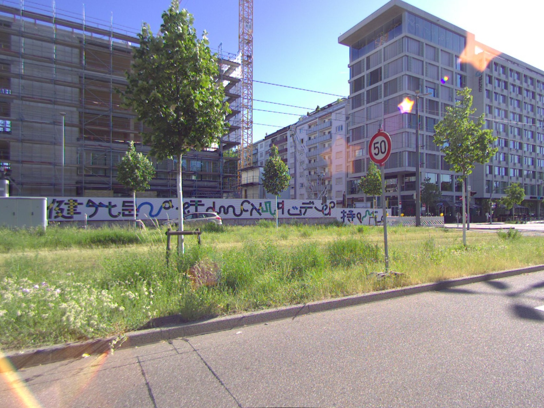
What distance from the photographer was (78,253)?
11453 mm

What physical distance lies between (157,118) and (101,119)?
131ft

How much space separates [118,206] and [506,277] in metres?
31.8

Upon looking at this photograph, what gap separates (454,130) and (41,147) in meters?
38.7

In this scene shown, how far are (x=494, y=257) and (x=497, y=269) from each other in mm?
773

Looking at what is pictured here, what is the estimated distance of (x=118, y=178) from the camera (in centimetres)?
1988

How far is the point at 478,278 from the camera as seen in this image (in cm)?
679

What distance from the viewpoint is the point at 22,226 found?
19841mm

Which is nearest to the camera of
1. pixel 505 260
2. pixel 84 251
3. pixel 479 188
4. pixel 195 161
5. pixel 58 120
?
pixel 505 260

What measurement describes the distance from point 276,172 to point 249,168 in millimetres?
33980

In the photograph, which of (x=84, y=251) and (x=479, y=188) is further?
(x=479, y=188)

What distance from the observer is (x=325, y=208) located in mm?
39551

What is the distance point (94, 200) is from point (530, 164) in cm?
8359

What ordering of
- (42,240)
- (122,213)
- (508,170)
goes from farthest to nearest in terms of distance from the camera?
(508,170) → (122,213) → (42,240)

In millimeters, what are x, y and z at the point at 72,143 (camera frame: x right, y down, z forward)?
(-20476, -6019, 35643)

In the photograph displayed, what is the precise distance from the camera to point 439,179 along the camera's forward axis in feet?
193

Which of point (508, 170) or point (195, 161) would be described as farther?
point (508, 170)

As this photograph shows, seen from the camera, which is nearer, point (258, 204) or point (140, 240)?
point (140, 240)

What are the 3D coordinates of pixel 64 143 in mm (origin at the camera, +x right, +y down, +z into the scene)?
(-21551, -6025, 35985)

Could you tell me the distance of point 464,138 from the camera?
476 inches

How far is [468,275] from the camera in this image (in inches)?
261

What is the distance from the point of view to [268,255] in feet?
22.8

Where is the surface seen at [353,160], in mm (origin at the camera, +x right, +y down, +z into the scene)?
(16183, -8194, 65819)
